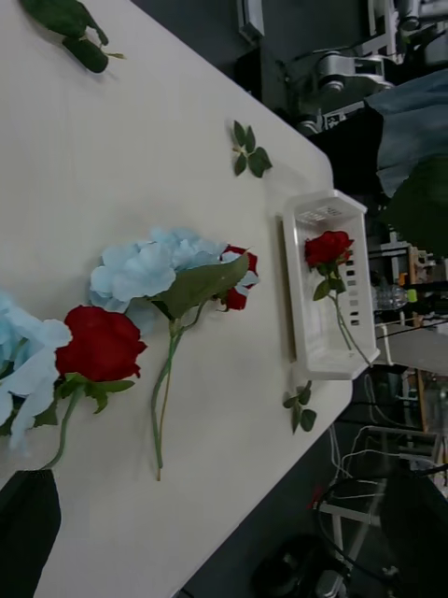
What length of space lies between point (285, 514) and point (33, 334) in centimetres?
239.4

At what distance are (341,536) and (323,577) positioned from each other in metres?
0.57

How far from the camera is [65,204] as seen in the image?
0.36 m

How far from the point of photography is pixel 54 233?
0.34m

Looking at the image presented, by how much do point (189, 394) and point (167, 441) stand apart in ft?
0.22

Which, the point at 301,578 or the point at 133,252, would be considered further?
the point at 301,578

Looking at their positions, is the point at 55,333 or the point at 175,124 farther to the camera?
the point at 175,124

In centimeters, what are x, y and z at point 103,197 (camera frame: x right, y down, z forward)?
(-12.8, -11.0, 39.3)

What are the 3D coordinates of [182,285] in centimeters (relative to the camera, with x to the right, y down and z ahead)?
(-3.7, -1.3, 34.7)

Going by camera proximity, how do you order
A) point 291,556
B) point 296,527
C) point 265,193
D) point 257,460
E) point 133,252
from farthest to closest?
point 296,527
point 291,556
point 265,193
point 257,460
point 133,252

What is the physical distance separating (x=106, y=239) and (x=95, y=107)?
0.14m

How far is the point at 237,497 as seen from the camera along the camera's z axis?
55.8 centimetres

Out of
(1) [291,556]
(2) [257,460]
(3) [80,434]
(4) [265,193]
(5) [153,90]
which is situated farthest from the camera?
(1) [291,556]

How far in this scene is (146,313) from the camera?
43.1 centimetres

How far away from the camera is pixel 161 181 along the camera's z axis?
0.47 meters

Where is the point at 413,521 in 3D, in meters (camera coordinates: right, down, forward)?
(0.048, 0.055, 0.090)

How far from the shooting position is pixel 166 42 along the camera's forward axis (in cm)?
50.3

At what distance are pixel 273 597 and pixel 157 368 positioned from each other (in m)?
1.95

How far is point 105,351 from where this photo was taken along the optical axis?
302mm

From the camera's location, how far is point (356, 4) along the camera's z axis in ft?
16.86

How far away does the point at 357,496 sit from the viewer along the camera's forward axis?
2809 millimetres

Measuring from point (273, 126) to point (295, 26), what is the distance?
3074mm

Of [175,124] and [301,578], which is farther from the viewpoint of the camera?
[301,578]
